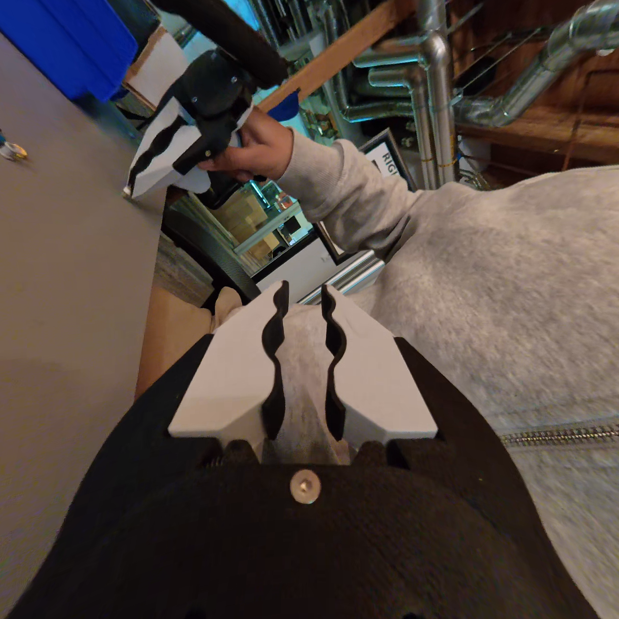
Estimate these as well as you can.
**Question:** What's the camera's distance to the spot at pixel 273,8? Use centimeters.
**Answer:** 402.7 centimeters

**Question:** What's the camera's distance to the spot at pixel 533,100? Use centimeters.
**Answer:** 183.9 centimeters

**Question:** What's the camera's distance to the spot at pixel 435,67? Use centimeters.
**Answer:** 204.0 centimeters

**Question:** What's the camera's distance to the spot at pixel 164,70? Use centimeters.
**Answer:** 35.1 centimeters

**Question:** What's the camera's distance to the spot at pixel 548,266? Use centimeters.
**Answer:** 19.2 centimeters

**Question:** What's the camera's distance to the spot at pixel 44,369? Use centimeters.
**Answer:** 10.9 centimeters

